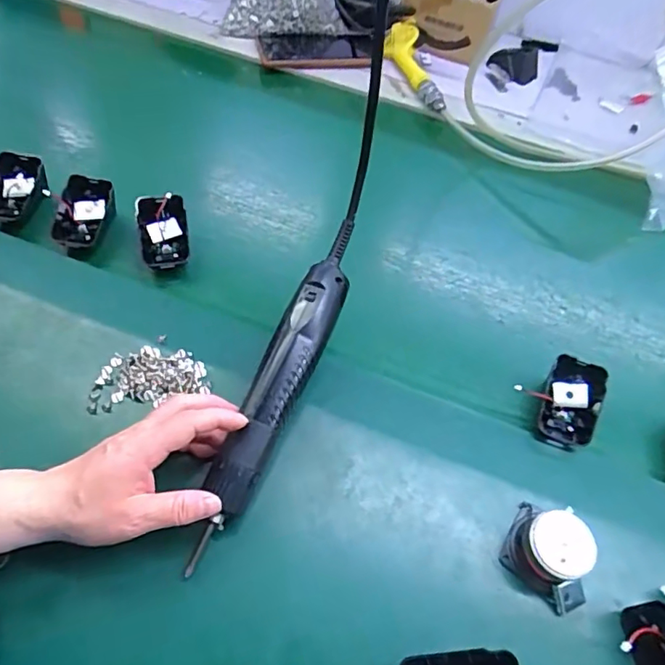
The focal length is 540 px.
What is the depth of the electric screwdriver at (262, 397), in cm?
39.1
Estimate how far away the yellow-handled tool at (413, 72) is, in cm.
72.1
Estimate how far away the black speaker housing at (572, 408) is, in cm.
44.1
